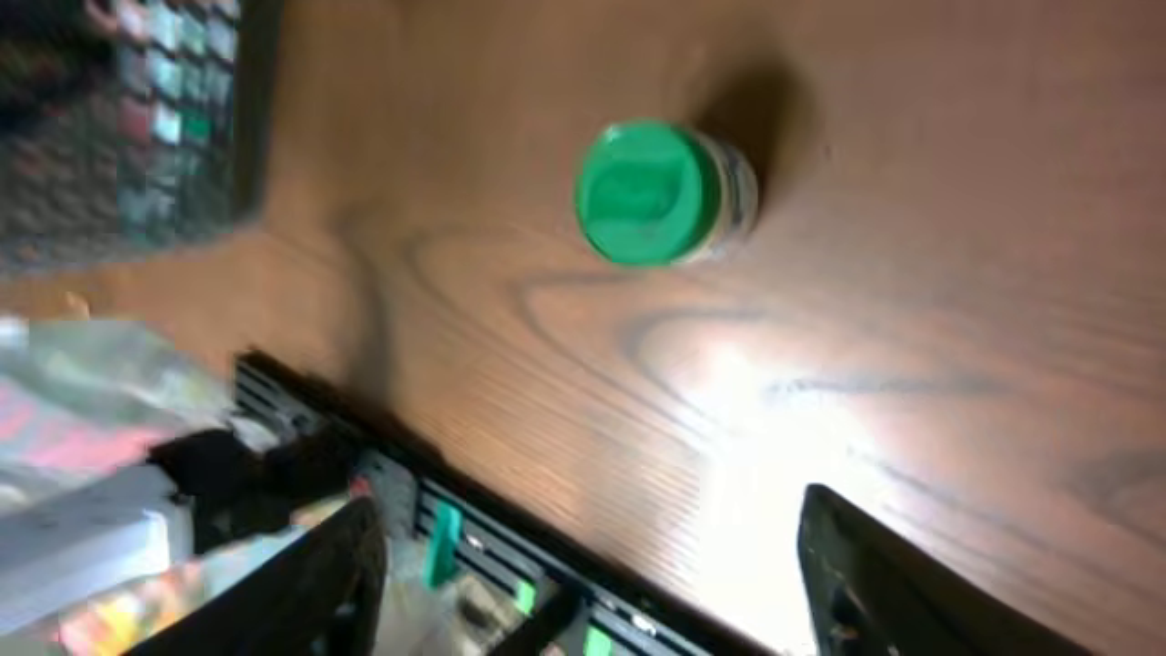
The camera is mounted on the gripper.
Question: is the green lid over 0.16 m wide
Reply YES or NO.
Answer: NO.

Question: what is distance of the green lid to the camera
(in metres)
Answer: 0.262 m.

